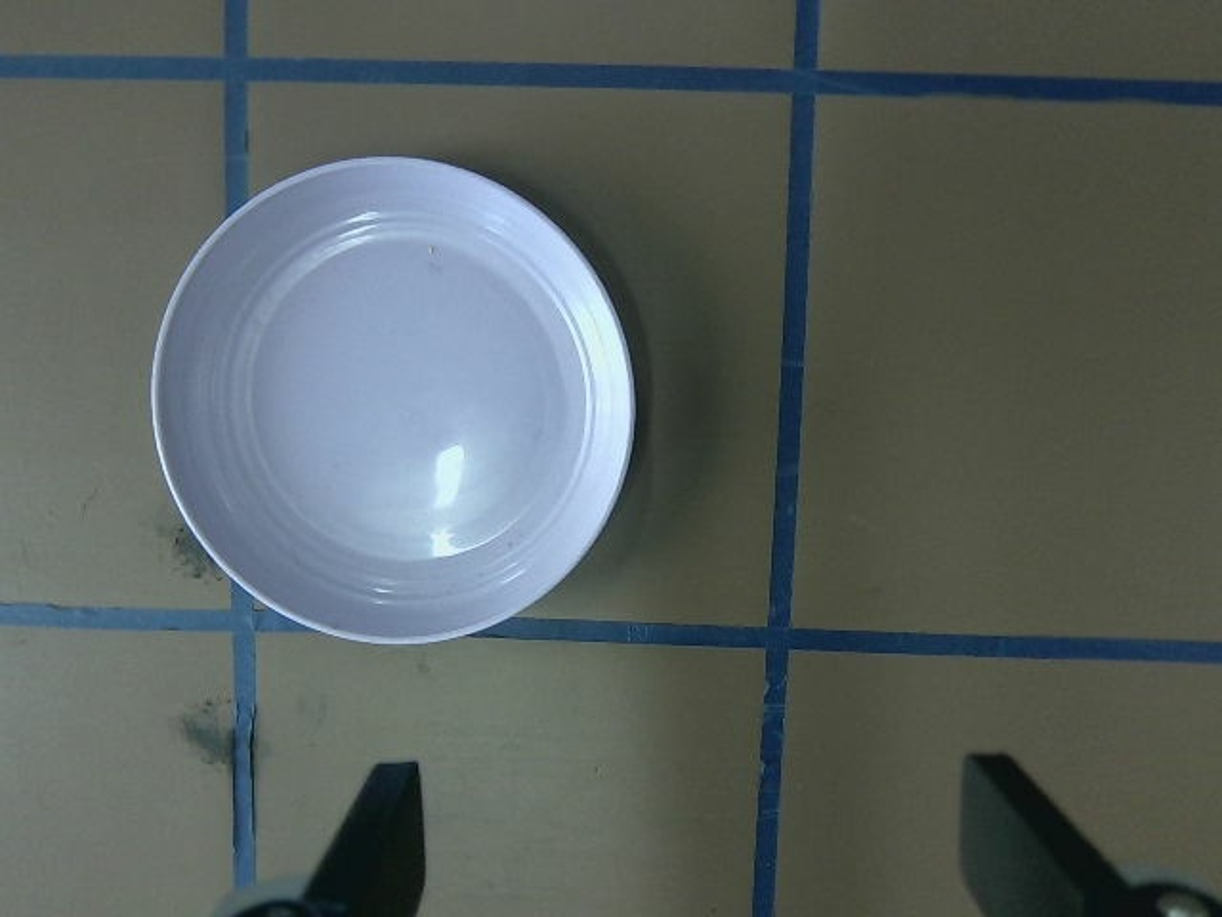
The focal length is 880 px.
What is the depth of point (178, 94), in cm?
37.9
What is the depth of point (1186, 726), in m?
0.394
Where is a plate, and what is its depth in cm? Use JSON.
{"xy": [392, 373], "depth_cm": 38.5}
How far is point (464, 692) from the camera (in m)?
0.401
